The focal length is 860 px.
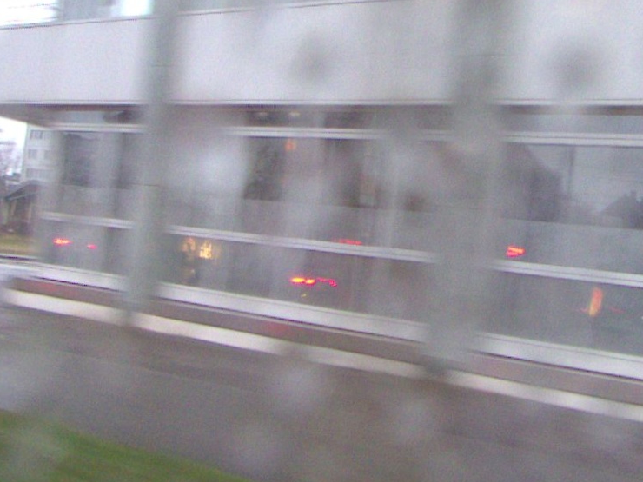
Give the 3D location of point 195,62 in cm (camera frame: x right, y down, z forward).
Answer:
(-179, -248, 1291)

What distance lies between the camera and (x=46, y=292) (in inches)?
552

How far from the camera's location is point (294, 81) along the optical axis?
11.7 meters

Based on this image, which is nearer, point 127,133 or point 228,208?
point 228,208

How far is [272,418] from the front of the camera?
6.78 m

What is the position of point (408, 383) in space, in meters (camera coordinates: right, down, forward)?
(0.26, 0.41, 2.53)

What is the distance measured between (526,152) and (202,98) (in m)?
4.88

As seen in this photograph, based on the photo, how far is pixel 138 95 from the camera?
13.6 m

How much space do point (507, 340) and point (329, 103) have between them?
3820mm

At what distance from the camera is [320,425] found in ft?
22.1

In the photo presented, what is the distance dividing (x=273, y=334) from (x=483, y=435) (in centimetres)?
491

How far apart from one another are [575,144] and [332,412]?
4.24 meters

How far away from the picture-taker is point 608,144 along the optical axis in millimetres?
9147

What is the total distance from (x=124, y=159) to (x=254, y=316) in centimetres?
401

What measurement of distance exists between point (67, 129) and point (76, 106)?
45cm

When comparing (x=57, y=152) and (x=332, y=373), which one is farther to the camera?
(x=57, y=152)

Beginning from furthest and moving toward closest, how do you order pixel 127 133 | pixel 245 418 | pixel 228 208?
pixel 127 133, pixel 228 208, pixel 245 418

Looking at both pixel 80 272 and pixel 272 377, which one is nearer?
pixel 272 377

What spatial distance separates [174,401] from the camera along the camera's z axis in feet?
23.5

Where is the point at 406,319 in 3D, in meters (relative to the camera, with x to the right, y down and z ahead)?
(0.26, 0.22, 2.53)

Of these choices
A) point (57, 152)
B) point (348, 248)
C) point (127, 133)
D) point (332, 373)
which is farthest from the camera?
point (57, 152)

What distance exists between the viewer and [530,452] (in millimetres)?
6352

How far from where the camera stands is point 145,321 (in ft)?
42.1
